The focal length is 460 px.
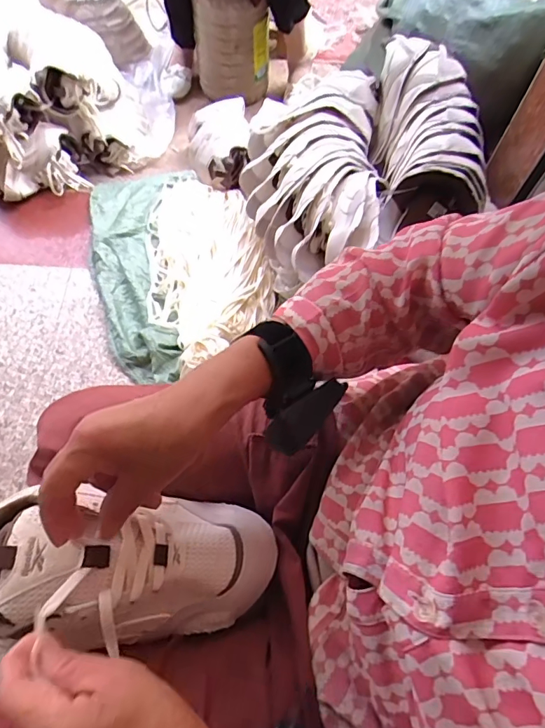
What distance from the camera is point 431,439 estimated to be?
0.988ft

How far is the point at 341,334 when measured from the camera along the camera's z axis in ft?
1.142

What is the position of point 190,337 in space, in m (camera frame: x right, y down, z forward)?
(-0.154, -0.049, 0.857)

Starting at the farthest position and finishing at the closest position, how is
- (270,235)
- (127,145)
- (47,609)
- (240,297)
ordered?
(127,145)
(240,297)
(270,235)
(47,609)

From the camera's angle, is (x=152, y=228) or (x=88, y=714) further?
(x=152, y=228)

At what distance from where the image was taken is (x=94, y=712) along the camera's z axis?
0.232 m

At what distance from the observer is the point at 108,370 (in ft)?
2.992

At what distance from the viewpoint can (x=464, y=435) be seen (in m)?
0.269

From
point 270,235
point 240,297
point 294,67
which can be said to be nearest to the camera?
point 270,235

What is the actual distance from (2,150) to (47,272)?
296 mm

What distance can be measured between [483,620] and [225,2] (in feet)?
4.460

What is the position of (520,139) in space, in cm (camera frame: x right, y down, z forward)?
(47.0, -42.6, 86.4)

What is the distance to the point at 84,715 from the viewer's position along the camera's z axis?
0.229m

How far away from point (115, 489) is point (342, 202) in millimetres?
588

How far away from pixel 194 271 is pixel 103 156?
0.472m

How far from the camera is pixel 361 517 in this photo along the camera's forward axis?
1.062 ft

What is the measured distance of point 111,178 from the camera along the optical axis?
116.8cm

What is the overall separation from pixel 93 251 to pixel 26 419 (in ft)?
1.271

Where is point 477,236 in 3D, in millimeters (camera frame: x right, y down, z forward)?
(139, -86, 309)

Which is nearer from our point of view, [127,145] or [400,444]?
[400,444]

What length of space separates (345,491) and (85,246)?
0.912m

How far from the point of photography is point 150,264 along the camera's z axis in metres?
1.021

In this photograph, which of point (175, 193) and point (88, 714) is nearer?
point (88, 714)
